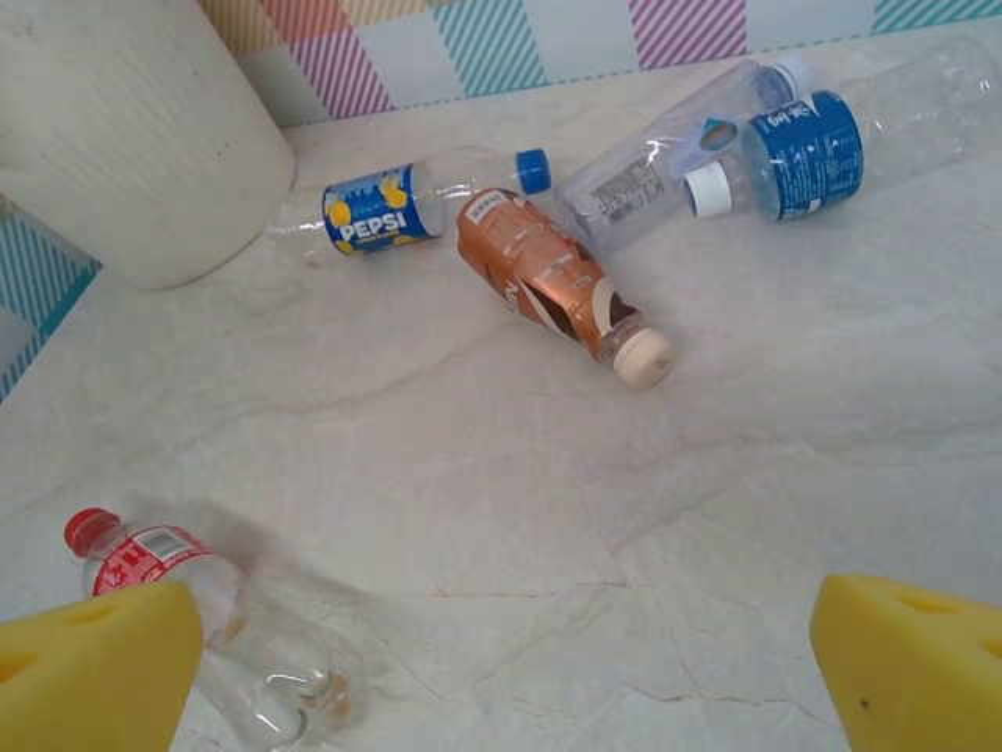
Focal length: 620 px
If the screen darkens row by row starting at the top, which of the white cap at (x=645, y=356) or the blue-labelled bottle at (x=401, y=204) goes dark first? Answer: the blue-labelled bottle
If this photo were flipped top-to-bottom, would the blue label at (x=811, y=140) be to the right or left of the brown bottle at (x=537, y=267)? Answer: right
From the camera's view, which side of the brown bottle at (x=537, y=267) should I push, right or left, to slide it away from the blue label at (x=811, y=140)? Answer: right
Which of the brown bottle at (x=537, y=267) or the blue label at (x=811, y=140) leaves more empty space between itself and the bottom of the image? Answer: the blue label
